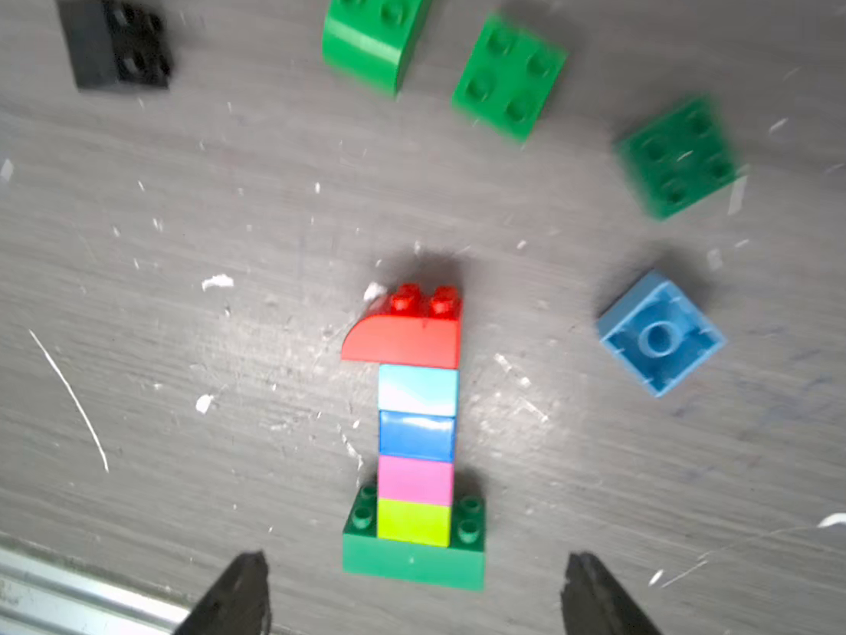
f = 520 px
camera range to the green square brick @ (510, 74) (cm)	18.5
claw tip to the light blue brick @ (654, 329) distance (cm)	14.4
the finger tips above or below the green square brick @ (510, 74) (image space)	below
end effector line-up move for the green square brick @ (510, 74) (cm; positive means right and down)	(+2.8, -6.8)
